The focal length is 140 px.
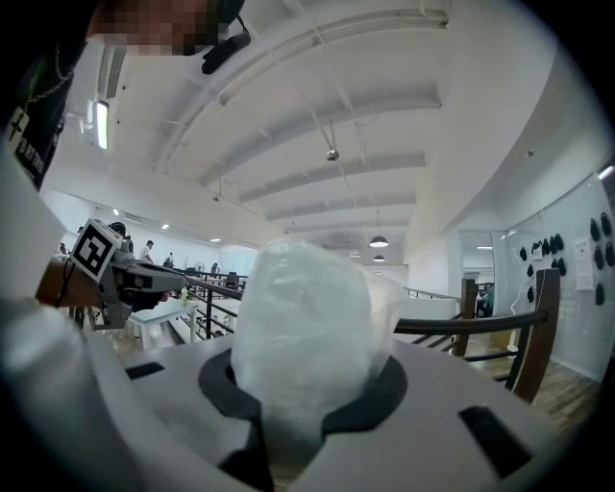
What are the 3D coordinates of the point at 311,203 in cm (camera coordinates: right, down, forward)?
(5.7, -134.8, 400.2)

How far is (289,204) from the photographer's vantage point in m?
4.145

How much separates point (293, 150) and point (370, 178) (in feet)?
5.317

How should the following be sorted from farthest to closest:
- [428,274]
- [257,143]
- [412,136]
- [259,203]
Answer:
[259,203]
[428,274]
[257,143]
[412,136]

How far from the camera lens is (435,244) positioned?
2294 mm

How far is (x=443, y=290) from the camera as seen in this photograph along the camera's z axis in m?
2.007

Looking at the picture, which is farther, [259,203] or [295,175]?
[259,203]

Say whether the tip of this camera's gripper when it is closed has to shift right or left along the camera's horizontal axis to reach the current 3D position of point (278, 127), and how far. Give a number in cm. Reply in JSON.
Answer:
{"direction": "left", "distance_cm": 45.1}

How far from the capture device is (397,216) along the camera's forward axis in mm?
3878

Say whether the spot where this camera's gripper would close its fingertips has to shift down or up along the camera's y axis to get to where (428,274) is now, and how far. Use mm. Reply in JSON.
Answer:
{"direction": "down", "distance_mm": 481}

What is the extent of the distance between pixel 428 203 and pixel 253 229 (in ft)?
15.581

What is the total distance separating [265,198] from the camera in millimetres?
3819

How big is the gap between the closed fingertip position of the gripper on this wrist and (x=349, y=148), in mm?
2672

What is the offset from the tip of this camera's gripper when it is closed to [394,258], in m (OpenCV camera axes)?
(3.224, 0.261, 4.963)

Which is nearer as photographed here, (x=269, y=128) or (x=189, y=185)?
(x=269, y=128)

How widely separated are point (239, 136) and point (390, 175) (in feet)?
9.233

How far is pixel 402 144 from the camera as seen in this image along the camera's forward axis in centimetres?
175.5

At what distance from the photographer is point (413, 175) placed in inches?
91.98

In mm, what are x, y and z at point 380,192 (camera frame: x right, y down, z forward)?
(1678, -1389, 3142)

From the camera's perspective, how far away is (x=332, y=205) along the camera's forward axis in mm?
3885

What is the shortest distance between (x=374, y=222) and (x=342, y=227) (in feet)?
3.441

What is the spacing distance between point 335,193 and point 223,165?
102.50 inches

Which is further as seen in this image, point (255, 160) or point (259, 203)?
point (259, 203)

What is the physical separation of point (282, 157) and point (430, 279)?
12.696 ft

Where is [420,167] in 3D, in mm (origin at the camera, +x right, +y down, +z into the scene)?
(2039, -1534, 2084)

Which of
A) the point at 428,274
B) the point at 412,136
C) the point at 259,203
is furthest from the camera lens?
the point at 259,203

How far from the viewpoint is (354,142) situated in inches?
75.19
